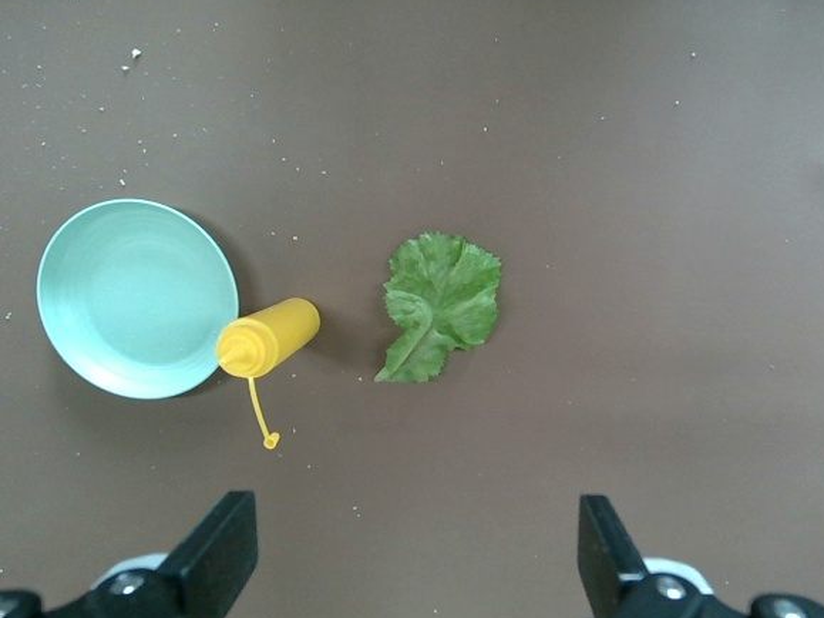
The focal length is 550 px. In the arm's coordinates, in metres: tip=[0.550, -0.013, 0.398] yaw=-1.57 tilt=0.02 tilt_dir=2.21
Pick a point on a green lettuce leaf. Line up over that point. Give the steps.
Green lettuce leaf: at (441, 289)
Spot straight below the gripper: (451, 317)
Gap right in the picture ≈ -0.009 m
Gap up in the picture ≈ 0.027 m
Picture right, in the arm's axes = (cos(yaw), sin(yaw)) = (cos(-1.57), sin(-1.57)) = (0.001, -1.000)
Picture up, in the arm's axes = (-sin(yaw), cos(yaw)) = (1.000, 0.001)
Move = gap right * picture right + gap up * picture up = -0.009 * (0.001, -1.000) + 0.027 * (1.000, 0.001) = (0.027, 0.009) m
Target = tip + move = (0.550, -0.013) + (0.027, 0.009) = (0.577, -0.004) m
Distance to move = sqrt(0.027^2 + 0.009^2) = 0.028 m
Already lined up (within 0.02 m)? 0.028 >= 0.02, so no
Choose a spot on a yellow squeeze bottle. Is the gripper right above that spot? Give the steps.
Yellow squeeze bottle: at (258, 341)
Spot straight below the gripper: (451, 317)
Gap right in the picture ≈ -0.142 m
Gap up in the picture ≈ 0.004 m
Picture right, in the arm's axes = (cos(yaw), sin(yaw)) = (cos(-1.57), sin(-1.57)) = (0.001, -1.000)
Picture up, in the arm's axes = (-sin(yaw), cos(yaw)) = (1.000, 0.001)
Move = gap right * picture right + gap up * picture up = -0.142 * (0.001, -1.000) + 0.004 * (1.000, 0.001) = (0.004, 0.142) m
Target = tip + move = (0.550, -0.013) + (0.004, 0.142) = (0.554, 0.129) m
Distance to move = sqrt(0.004^2 + 0.142^2) = 0.142 m
Lined up (within 0.02 m)? 0.142 >= 0.02, so no
